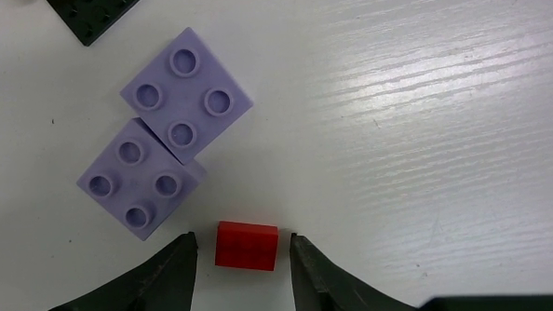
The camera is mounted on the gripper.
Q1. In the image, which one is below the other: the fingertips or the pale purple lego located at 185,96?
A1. The fingertips appear below the pale purple lego located at 185,96 in the image.

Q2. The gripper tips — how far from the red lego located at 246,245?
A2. The red lego located at 246,245 is located 0.5 centimetres from the end effector's fingertips.

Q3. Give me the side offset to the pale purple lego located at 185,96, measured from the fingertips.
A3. Laterally, the pale purple lego located at 185,96 lies away from the gripper tips by 1.7 centimetres to the left.

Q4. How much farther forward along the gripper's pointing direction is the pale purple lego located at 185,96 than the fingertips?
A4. The approach depth from the fingertips to the pale purple lego located at 185,96 is about 1.9 centimetres.

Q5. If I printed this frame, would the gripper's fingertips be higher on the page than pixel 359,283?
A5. Yes.

